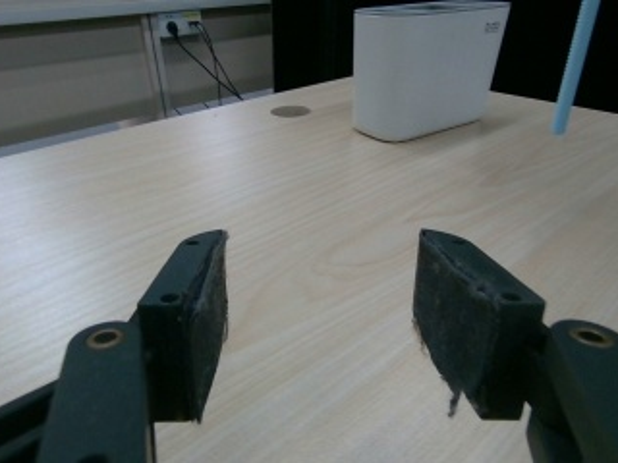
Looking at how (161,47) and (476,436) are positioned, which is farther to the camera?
(161,47)

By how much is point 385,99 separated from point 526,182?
0.141 m

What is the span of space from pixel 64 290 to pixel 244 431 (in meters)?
0.134

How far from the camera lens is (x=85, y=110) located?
58.65 inches

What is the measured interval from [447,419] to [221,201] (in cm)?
21.1

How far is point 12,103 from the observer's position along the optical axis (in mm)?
1333

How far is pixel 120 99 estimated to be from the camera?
1.551m

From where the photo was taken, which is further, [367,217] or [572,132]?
[572,132]

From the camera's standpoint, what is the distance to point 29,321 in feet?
0.661

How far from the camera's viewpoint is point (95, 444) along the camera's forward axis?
4.7 cm

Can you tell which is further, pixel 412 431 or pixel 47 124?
pixel 47 124

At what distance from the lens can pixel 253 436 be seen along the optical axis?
0.504ft

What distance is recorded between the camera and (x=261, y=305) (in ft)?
0.702

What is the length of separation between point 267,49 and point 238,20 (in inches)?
7.29

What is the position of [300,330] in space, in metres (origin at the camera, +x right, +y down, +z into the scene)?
(-0.004, 0.047, 0.200)

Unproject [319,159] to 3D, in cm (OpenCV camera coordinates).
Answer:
(0.9, -6.5, 38.0)

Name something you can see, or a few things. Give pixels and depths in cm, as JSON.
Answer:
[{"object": "holder", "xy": [425, 66], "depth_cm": 37.3}]

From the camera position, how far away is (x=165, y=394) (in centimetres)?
7.2
